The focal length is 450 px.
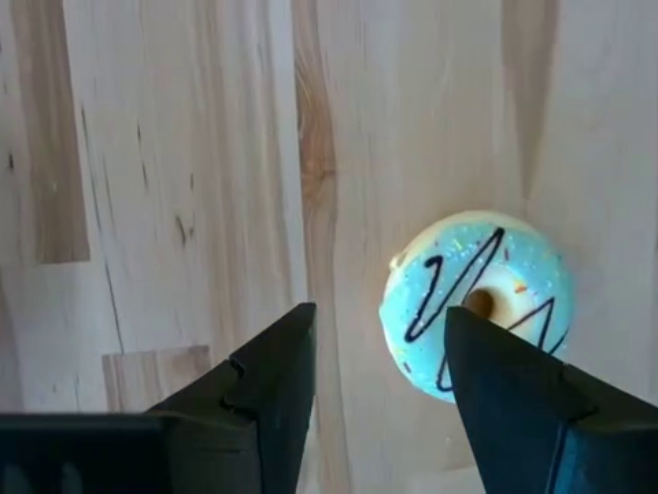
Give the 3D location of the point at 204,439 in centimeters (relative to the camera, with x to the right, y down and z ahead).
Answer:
(-1.1, 1.6, 3.8)

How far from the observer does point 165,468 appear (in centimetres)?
3.5

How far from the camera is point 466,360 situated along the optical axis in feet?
0.297

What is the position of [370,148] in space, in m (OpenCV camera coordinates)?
(0.019, -0.044, 0.197)

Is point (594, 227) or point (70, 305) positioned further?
point (594, 227)

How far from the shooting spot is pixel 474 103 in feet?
0.660

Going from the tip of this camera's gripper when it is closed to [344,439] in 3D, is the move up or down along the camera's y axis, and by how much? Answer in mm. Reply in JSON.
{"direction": "down", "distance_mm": 71}

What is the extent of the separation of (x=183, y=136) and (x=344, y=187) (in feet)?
0.233

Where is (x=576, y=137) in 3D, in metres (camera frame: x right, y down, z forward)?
(0.120, -0.053, 0.209)

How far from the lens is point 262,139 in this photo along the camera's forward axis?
0.191 metres

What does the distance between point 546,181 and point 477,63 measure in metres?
0.065

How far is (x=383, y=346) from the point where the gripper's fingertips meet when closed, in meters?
0.103

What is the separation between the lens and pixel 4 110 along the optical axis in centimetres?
17.8

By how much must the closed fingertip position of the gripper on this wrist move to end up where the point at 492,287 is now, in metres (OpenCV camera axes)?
(0.053, -0.003, 0.074)

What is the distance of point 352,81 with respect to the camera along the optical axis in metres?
0.194

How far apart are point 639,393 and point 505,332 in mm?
200

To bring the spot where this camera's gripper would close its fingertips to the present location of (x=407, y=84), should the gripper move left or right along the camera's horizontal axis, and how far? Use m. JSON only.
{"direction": "right", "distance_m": 0.020}

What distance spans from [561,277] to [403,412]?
96 millimetres

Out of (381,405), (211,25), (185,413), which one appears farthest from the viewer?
(381,405)

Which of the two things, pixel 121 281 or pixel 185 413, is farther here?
pixel 121 281

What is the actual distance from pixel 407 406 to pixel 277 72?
16.4 cm

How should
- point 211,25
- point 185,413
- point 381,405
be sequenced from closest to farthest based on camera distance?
point 185,413 → point 211,25 → point 381,405

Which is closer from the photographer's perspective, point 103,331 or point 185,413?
point 185,413

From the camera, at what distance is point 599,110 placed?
0.684ft

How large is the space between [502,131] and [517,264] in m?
0.066

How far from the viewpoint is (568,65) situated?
20.5 centimetres

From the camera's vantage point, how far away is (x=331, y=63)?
0.629ft
